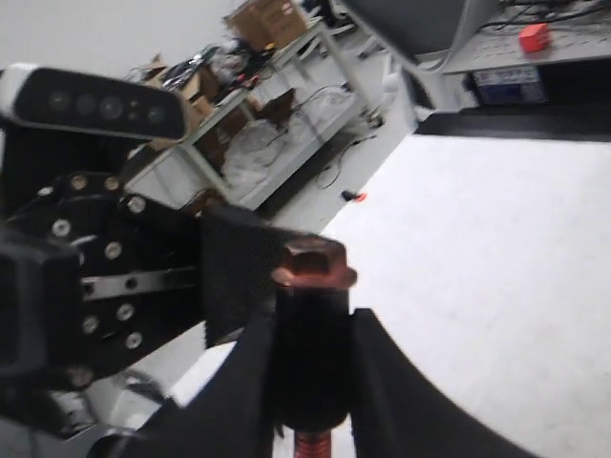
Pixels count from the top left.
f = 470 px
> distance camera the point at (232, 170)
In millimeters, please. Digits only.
2959
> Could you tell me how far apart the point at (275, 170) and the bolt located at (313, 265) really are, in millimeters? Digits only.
2732
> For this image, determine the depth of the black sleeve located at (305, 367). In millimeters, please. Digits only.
103
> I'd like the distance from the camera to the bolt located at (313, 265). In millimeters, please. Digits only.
102
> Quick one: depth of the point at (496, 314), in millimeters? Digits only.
517
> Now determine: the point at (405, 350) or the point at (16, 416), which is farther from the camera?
point at (405, 350)
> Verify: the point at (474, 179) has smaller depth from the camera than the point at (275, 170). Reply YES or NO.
YES.
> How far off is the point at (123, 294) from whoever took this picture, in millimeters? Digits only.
182
